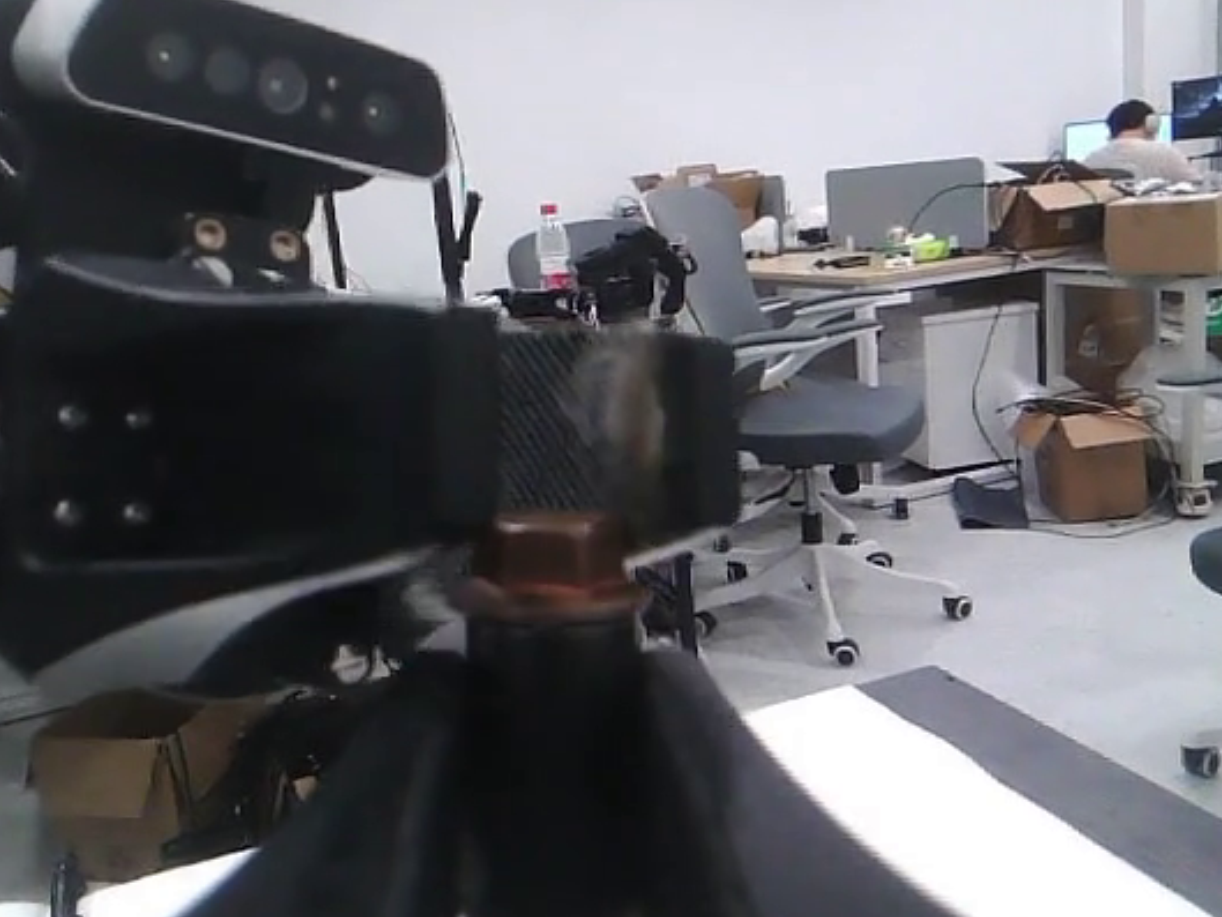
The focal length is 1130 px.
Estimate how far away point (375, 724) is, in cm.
9.8
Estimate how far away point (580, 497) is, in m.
0.112
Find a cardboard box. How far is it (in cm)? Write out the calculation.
Pixel: (1089, 451)
Edges: (1082, 413), (1085, 521)
Apparent span = √((1085 - 1082)² + (521 - 413)²) = 108 px
True span ≈ 29.5 cm
Distance from the camera = focal length · true span / apparent span = 1130 · 29.5 / 108 = 308.7 cm
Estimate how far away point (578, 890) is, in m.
0.104
